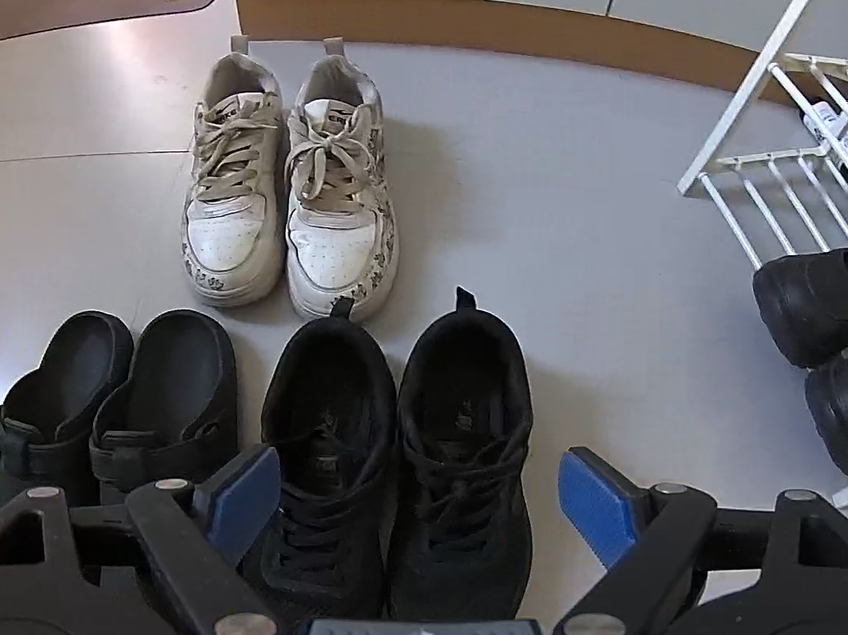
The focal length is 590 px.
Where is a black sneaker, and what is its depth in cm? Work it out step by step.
Location: (459, 558)
Edges: (401, 454), (526, 455)
Apparent span = sqrt((526 - 401)^2 + (455 - 454)^2) = 125 px
Physical span ≈ 8.5 cm
Depth = focal length * physical span / apparent span = 590 * 8.5 / 125 = 40.1 cm
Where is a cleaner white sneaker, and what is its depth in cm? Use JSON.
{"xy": [232, 238], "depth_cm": 52.1}
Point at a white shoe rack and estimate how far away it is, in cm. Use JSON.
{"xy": [805, 199], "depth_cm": 66.4}
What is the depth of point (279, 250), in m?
0.559
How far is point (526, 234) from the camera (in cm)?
61.6
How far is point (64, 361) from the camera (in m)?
0.485
